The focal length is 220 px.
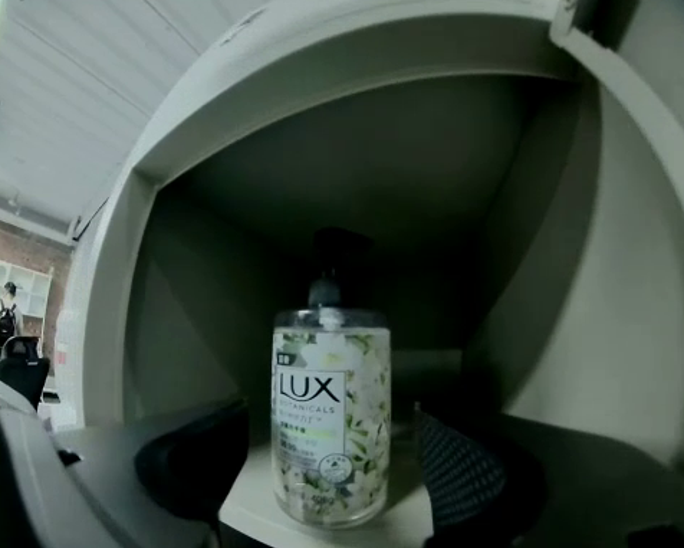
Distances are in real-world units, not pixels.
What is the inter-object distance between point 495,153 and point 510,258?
3.77 inches

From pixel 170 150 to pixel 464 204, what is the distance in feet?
0.82

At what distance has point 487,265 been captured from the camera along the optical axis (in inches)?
9.59

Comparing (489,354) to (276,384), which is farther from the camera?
(489,354)

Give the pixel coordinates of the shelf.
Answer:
(326,545)

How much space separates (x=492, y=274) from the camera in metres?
0.23

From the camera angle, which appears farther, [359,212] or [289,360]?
[359,212]

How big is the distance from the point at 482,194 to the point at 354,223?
13.6cm

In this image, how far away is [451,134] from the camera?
13.0cm

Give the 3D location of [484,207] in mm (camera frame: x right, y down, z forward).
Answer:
(153, -74, 209)

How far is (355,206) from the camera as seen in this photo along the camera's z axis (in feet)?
0.70

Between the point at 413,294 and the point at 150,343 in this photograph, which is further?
the point at 413,294

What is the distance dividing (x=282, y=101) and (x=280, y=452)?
0.17m

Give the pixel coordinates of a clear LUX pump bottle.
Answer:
(329, 414)

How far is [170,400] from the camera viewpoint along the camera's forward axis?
116 mm

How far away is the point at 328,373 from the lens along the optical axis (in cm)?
9.4

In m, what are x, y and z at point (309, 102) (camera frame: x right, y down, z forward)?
(-0.014, -0.080, 0.088)

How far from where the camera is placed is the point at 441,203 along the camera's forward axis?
0.21 metres

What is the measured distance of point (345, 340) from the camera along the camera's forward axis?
0.353ft
